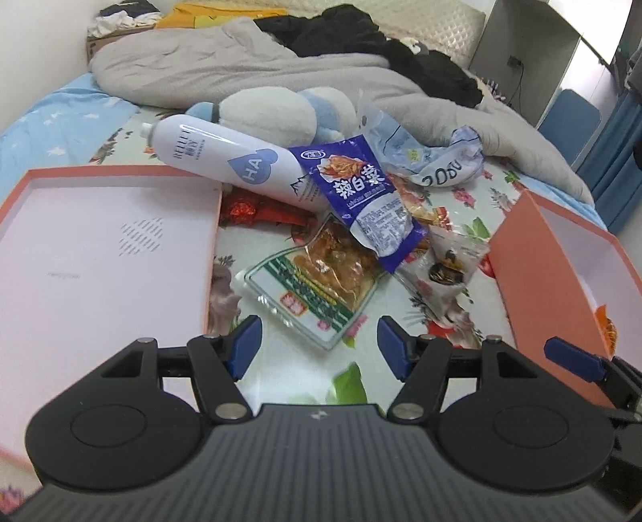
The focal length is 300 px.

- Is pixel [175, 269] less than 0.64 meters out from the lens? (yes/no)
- yes
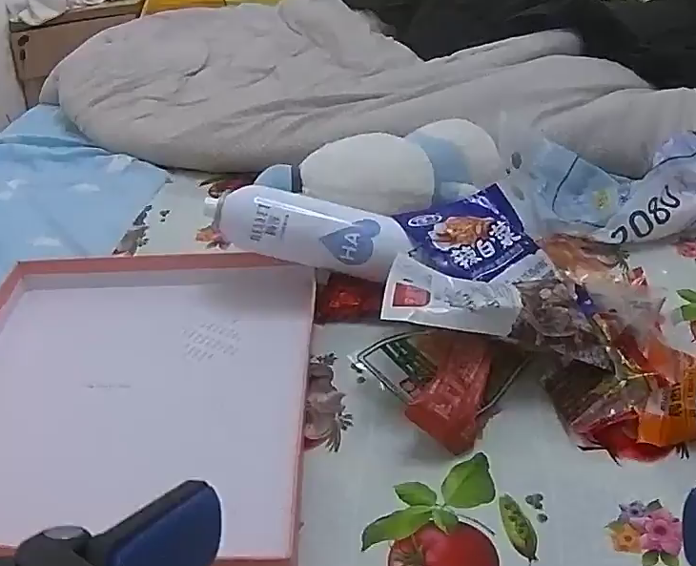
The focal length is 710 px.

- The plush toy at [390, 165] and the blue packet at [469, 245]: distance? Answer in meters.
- approx 0.117 meters
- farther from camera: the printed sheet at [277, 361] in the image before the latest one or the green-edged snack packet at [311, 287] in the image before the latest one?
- The green-edged snack packet is the more distant one.
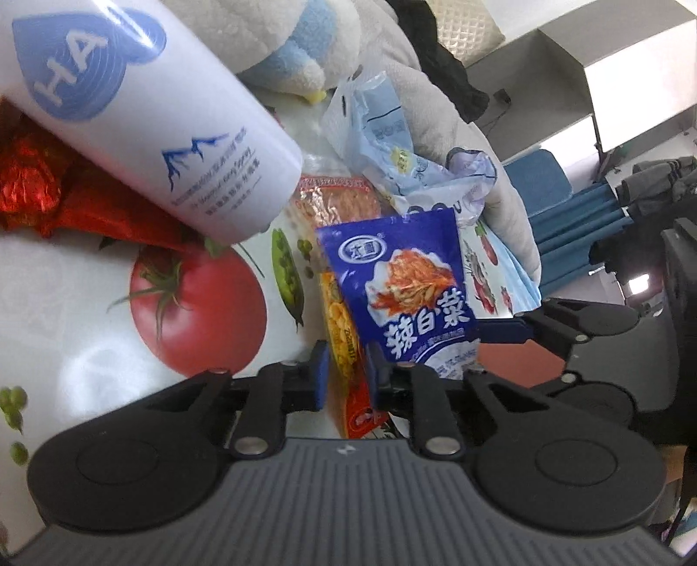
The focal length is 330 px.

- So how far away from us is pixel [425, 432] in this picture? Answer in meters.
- 0.065 meters, roughly.
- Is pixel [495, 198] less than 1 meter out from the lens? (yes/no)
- yes
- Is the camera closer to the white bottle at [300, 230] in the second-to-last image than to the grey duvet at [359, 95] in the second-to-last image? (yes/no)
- yes
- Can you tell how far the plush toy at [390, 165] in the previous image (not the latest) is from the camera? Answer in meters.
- Maybe 0.668 meters.
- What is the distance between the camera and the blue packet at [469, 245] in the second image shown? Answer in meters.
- 0.611 meters from the camera.
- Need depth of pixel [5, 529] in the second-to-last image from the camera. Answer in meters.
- 0.441 meters from the camera.
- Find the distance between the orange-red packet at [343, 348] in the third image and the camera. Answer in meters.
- Estimated at 0.160 meters.
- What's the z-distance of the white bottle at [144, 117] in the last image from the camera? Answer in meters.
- 0.073 meters, roughly.
